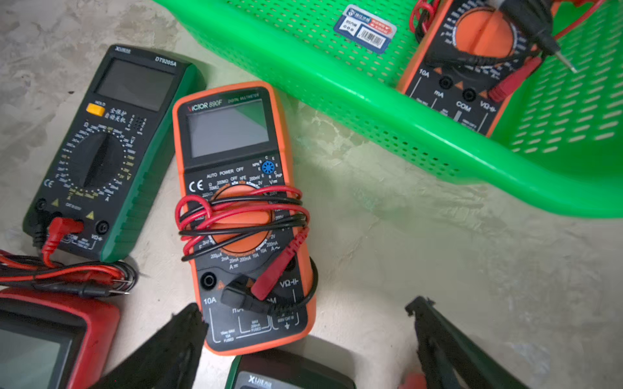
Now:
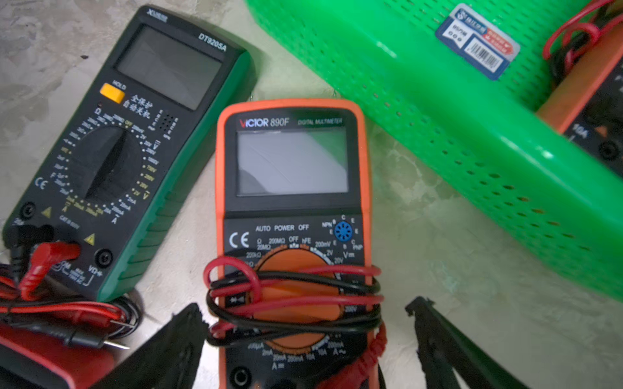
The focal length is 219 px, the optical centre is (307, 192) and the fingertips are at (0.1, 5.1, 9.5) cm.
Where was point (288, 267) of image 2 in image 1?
[231, 196]
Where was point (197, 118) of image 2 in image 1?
[161, 116]
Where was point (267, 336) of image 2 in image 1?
[222, 245]
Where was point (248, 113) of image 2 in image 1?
[193, 101]
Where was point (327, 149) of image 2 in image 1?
[250, 117]
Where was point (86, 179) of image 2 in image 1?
[82, 173]
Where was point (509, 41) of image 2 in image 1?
[388, 24]
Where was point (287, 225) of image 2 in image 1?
[228, 170]
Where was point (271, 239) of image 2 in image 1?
[218, 181]
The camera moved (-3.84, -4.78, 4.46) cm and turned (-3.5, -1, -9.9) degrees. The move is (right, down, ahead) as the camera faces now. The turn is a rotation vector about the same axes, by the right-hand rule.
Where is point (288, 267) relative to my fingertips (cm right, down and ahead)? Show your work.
Same point in image 1: (231, 196)
Lens distortion: small
With the camera's turn undone = (231, 196) rotated by (3.5, 1, 9.9) degrees = (237, 170)
Disparity in y = 170 - 267 = -97 px
Pixels from centre = 170 - 192 = -22 px
Depth = (focal length · move down - pixels from centre · move ahead) / disparity = (219 · (-4.78) - (-22) · 4.46) / (-97) = (-1046.82 - (-98.12)) / (-97) = -948.7 / (-97) = 9.8 cm
Right of the camera ≈ -0.8 cm
Down from the camera ≈ 3.1 cm
From the fingertips = (right, down, depth) - fingertips = (-0.8, 3.1, 9.8) - (0.1, 5.1, 9.5) = (-0.9, -2.0, 0.3) cm
Between the fingers? maybe
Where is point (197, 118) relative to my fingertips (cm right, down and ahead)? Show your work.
Same point in image 1: (161, 116)
Lens distortion: small
With the camera's turn undone = (161, 116) rotated by (3.5, 1, 9.9) degrees = (179, 77)
Disparity in y = 77 - 118 = -41 px
Pixels from centre = 77 - 192 = -115 px
Depth = (focal length · move down - pixels from centre · move ahead) / disparity = (219 · (-4.78) - (-115) · 4.46) / (-41) = (-1046.82 - (-512.9)) / (-41) = -533.92 / (-41) = 13.0 cm
Right of the camera ≈ -6.5 cm
Down from the camera ≈ -4.1 cm
From the fingertips = (right, down, depth) - fingertips = (-6.5, -4.1, 13.0) - (0.1, 5.1, 9.5) = (-6.6, -9.2, 3.5) cm
Between the fingers? no
